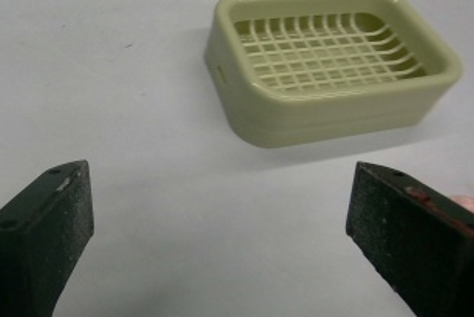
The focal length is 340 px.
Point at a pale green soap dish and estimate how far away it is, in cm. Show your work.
Pixel: (332, 65)
Opposite edges: (211, 72), (459, 60)
Apparent size = √((459 − 211)² + (72 − 60)²) = 248 px
Physical size ≈ 13.0 cm
Depth = focal length × physical size ÷ apparent size = 340 × 13.0 ÷ 248 = 17.8 cm
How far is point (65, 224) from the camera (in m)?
0.077
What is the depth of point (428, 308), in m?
0.067
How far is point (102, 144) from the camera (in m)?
0.166
